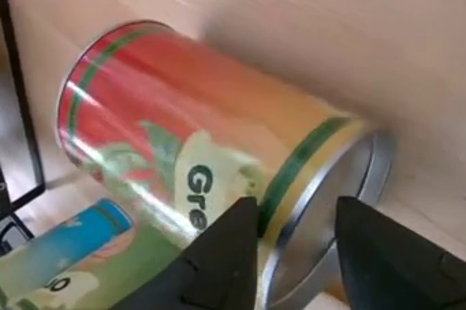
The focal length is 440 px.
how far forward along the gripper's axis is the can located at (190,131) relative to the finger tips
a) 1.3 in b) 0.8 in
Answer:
b
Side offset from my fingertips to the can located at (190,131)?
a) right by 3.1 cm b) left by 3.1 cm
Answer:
b
